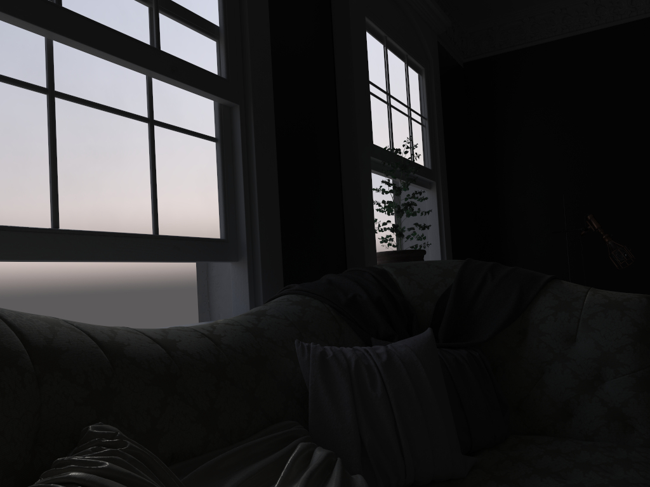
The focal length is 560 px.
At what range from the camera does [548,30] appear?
6.04 m

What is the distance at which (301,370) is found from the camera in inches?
70.1

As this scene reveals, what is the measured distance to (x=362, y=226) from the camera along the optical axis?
11.7 feet

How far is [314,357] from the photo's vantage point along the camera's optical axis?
1671 millimetres

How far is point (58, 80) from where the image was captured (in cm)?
187

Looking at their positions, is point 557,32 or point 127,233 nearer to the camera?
point 127,233

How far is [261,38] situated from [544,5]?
4.52 meters

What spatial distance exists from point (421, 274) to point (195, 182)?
1039mm

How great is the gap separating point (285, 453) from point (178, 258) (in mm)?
1096

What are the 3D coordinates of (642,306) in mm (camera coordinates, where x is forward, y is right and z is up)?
(2123, 1196, -196)

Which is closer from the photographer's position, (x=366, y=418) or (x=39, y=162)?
(x=366, y=418)

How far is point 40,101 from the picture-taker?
1.80m

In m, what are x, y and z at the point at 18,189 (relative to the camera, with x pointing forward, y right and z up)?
(1.72, -0.94, 0.20)

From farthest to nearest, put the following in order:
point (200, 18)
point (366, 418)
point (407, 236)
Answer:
point (407, 236), point (200, 18), point (366, 418)

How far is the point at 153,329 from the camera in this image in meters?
1.53

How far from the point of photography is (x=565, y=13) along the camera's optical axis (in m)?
5.96

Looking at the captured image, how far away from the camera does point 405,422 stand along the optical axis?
5.33 feet

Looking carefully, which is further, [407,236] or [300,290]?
[407,236]

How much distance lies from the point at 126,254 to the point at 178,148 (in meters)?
0.55

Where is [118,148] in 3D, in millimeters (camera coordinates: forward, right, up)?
(2061, -757, 389)

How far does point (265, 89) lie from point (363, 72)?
4.03 ft

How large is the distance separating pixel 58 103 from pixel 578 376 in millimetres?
2085

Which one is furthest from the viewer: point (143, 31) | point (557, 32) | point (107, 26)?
point (557, 32)
